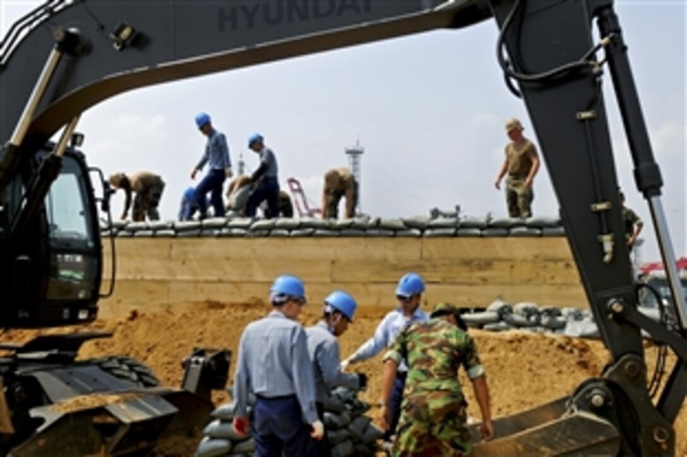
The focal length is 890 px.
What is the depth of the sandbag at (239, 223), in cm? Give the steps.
Edge pixels: (228, 222), (251, 223)
Physical size ≈ 34.3 cm
Size in pixels = √((251 - 228)² + (223 - 222)²) = 23 px
Distance = focal length × physical size / size in pixels = 890 × 34.3 / 23 = 1327.3 cm
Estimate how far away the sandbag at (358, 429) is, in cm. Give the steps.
Edge pixels: (366, 416), (352, 437)
Physical size ≈ 19.3 cm
Size in pixels = √((366 - 352)² + (437 - 416)²) = 25 px
Distance = focal length × physical size / size in pixels = 890 × 19.3 / 25 = 687.1 cm
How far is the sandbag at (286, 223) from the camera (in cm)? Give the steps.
Edge pixels: (275, 223), (299, 223)
Physical size ≈ 34.5 cm
Size in pixels = 299 - 275 = 24 px
Distance = focal length × physical size / size in pixels = 890 × 34.5 / 24 = 1279.4 cm
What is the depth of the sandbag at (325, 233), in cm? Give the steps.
Edge pixels: (313, 233), (340, 233)
Physical size ≈ 37.5 cm
Size in pixels = 340 - 313 = 27 px
Distance = focal length × physical size / size in pixels = 890 × 37.5 / 27 = 1236.1 cm
